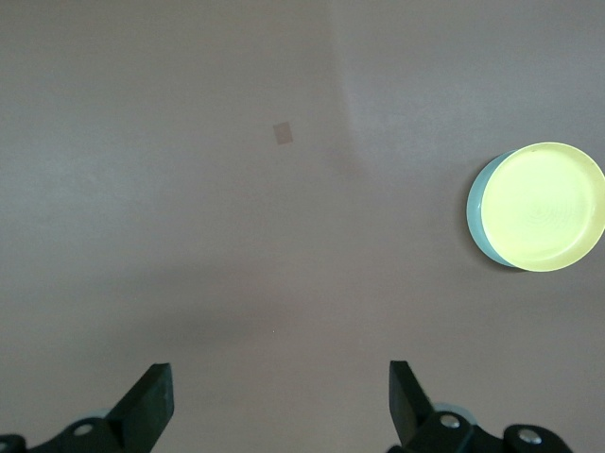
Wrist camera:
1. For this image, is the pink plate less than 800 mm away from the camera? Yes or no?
no pink plate in view
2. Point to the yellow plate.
(545, 207)
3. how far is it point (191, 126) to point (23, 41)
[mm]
268 mm
